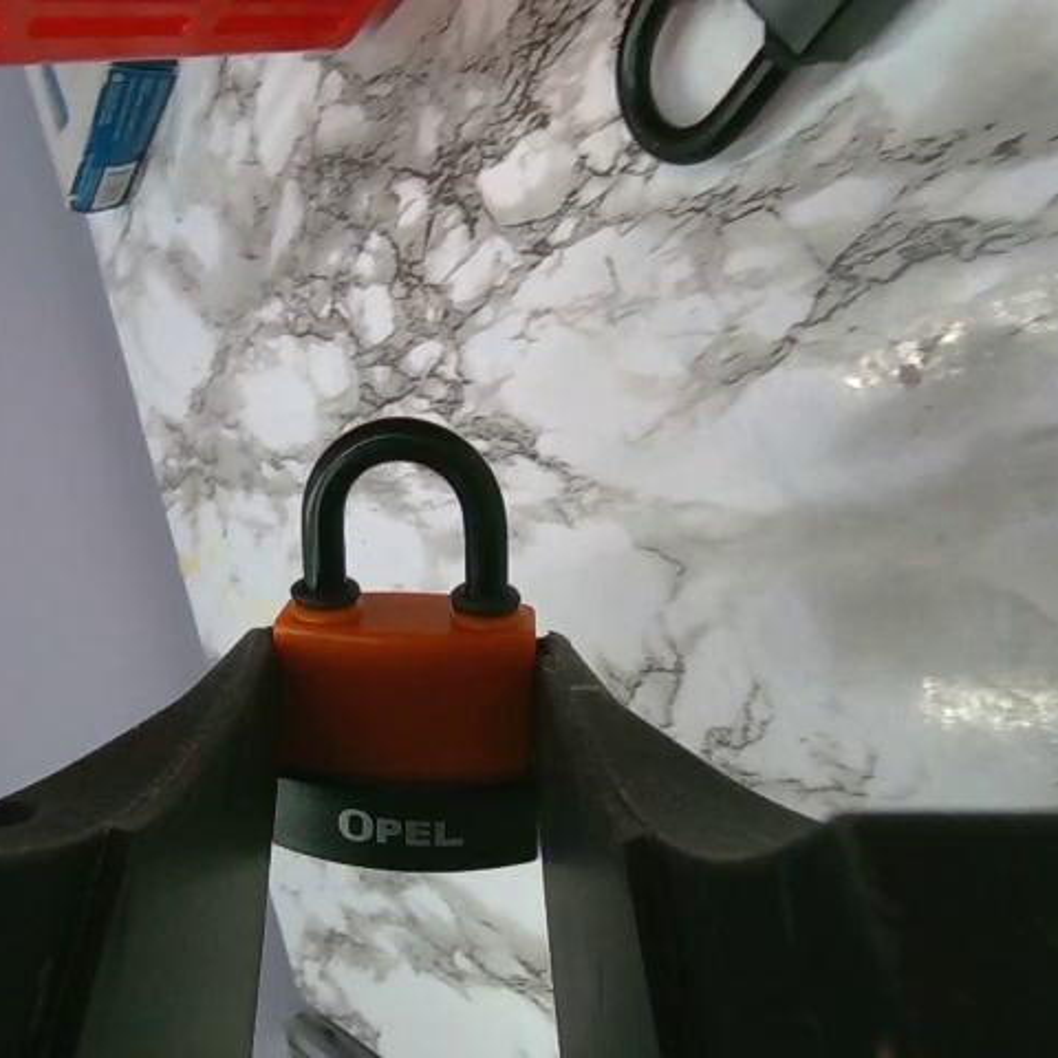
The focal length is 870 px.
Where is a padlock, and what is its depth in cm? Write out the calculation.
Position in the image: (406, 684)
Opposite edges: (402, 419), (406, 869)
Size in pixels = √((406 − 402)² + (869 − 419)²) = 450 px
Physical size ≈ 7.0 cm
Distance = focal length × physical size / size in pixels = 870 × 7.0 / 450 = 13.5 cm
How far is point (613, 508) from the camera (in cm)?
24.5
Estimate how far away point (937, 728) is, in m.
0.184
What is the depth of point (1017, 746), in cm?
17.2
